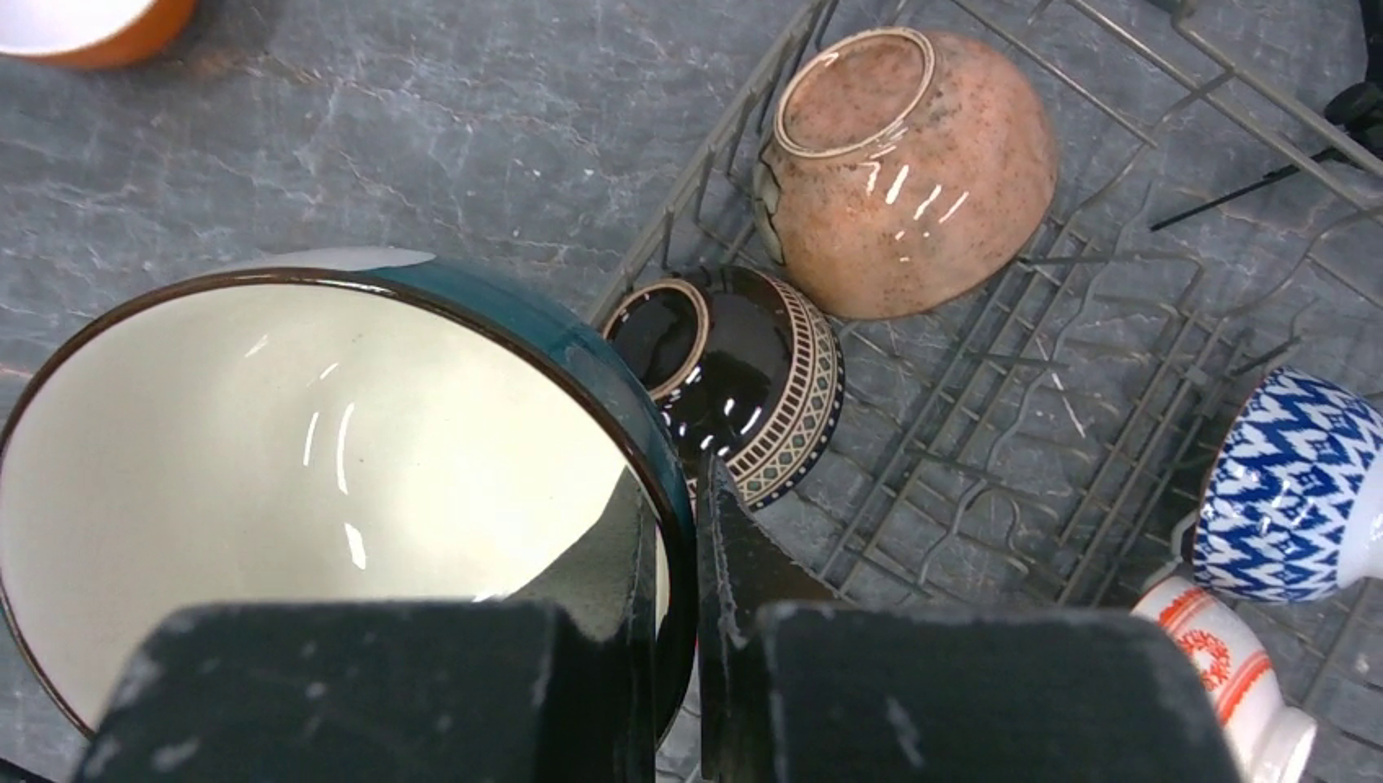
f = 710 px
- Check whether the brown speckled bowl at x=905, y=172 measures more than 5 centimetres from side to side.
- Yes
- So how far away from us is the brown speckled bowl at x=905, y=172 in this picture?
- ~0.25 metres
